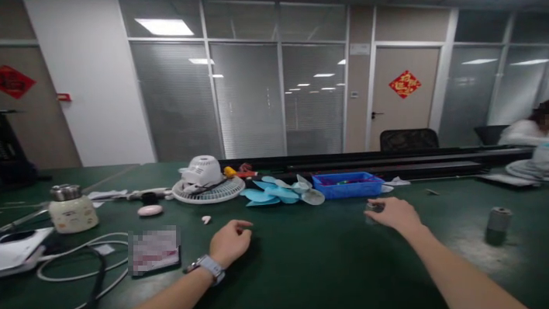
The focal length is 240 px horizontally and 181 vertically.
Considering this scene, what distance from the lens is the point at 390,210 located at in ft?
1.46

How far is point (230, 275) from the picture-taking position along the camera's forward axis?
1.254 feet

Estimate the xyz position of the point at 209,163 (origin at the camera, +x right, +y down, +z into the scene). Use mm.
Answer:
(-188, 38, 726)

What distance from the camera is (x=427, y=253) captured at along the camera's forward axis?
335mm

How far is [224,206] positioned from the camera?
709mm

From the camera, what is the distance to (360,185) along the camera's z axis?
706 mm

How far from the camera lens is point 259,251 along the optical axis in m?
0.44

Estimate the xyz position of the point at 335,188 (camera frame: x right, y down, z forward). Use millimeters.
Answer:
(181, 138, 708)

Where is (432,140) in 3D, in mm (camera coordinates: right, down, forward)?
(1157, -135, 1718)

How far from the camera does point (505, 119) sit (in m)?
4.02

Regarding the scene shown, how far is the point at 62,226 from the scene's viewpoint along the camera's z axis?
1.820 feet

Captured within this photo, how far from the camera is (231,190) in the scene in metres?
0.74

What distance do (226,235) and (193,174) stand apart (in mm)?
314
